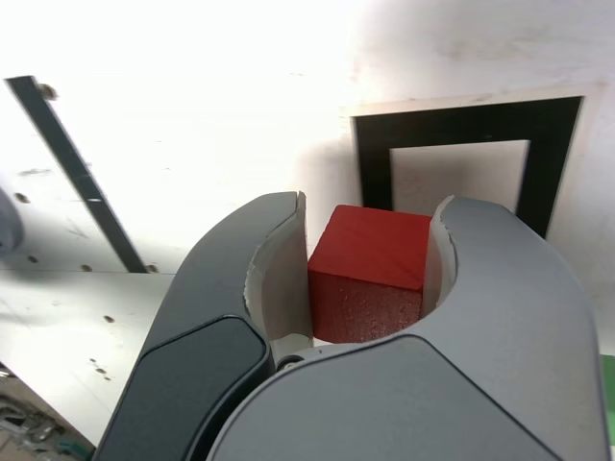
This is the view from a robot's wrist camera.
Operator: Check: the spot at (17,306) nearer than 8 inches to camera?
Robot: no
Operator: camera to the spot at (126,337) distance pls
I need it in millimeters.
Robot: 361 millimeters
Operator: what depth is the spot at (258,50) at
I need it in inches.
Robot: 6.7 inches
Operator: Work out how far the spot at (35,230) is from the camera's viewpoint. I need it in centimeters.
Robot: 28.7 centimeters
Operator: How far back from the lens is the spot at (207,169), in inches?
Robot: 8.6 inches
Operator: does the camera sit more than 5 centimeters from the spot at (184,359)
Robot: yes
